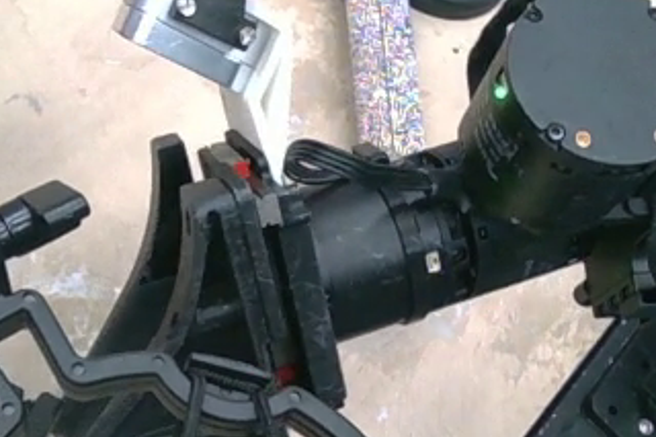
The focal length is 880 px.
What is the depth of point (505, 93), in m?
0.242
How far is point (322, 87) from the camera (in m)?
0.549
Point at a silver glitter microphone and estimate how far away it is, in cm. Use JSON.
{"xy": [378, 44], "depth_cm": 53.4}
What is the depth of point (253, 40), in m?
0.260
